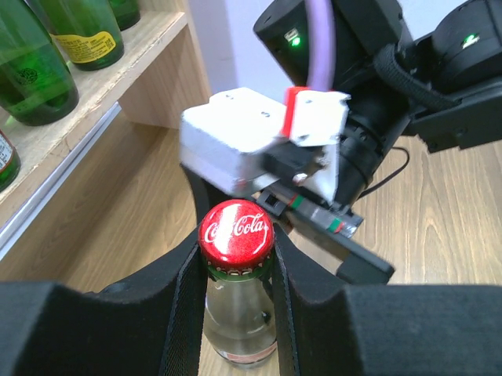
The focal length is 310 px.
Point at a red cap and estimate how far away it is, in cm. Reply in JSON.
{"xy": [236, 230], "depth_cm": 10.9}
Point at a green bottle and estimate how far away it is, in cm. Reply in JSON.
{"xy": [84, 27], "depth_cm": 29.0}
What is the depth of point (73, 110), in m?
0.29
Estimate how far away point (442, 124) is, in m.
0.16
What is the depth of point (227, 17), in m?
0.52
